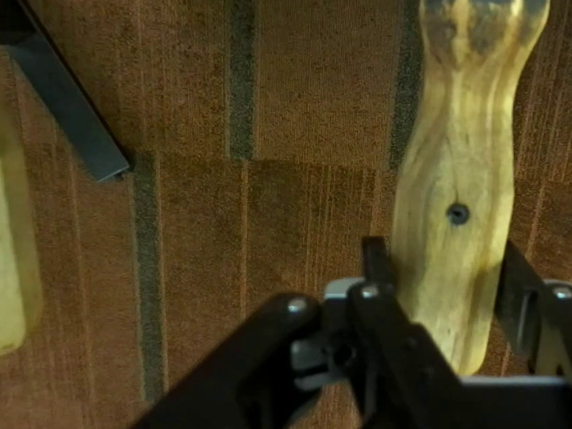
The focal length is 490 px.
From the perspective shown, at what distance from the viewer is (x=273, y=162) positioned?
39.66 inches

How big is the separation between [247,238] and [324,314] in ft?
3.111

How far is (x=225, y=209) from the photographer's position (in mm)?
1049

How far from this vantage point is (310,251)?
1067mm

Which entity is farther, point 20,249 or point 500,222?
point 20,249

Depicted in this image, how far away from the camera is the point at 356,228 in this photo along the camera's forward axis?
104.0 cm

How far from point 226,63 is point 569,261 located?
0.840m

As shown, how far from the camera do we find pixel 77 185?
105.6cm

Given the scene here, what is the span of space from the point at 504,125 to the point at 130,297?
3.617 feet

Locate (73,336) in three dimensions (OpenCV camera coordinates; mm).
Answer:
(-475, 278, 1179)

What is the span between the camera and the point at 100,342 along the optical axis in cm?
118.0

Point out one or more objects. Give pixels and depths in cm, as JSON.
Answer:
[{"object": "handle", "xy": [463, 140], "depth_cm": 12.6}]

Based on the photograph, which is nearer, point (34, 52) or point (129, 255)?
point (34, 52)

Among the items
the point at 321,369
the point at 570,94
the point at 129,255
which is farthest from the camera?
the point at 129,255

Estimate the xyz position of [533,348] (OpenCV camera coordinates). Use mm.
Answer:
(66, 36, 125)

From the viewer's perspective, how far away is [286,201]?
103.2cm

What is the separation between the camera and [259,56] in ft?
3.086

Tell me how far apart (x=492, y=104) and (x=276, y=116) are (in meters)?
0.870
